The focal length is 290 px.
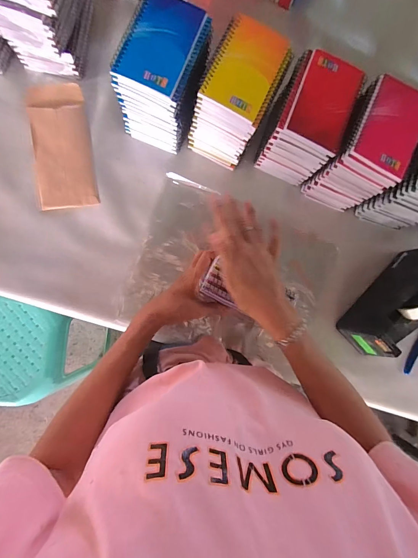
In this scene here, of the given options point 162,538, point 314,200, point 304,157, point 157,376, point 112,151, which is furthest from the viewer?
point 314,200

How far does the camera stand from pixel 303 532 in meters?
0.179

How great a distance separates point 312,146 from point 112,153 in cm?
31.5

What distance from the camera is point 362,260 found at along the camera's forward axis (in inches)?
21.49

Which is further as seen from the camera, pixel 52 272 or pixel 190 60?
pixel 52 272

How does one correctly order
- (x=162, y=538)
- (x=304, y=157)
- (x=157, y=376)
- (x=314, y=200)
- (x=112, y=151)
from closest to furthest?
(x=162, y=538) < (x=157, y=376) < (x=304, y=157) < (x=112, y=151) < (x=314, y=200)

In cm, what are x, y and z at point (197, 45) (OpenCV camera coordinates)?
(-1.5, -30.7, 38.7)

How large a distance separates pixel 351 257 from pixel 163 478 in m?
0.487

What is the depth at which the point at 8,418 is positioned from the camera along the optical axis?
3.793ft

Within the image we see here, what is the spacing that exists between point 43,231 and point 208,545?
456 millimetres

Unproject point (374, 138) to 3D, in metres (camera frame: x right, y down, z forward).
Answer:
(0.227, -0.192, 0.402)

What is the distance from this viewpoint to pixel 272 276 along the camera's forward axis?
360 millimetres

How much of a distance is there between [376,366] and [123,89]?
0.612m

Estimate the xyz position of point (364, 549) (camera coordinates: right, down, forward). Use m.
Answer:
(0.091, 0.159, 0.172)

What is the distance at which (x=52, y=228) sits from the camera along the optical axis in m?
0.467

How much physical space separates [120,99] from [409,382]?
0.676 meters

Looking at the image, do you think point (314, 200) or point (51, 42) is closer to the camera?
point (51, 42)

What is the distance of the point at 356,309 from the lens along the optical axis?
0.543 meters

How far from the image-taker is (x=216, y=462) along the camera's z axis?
21.1cm

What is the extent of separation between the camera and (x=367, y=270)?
0.548m

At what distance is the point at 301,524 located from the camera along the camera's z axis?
183 millimetres

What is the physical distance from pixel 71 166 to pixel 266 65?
0.323m

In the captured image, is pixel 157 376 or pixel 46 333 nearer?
pixel 157 376
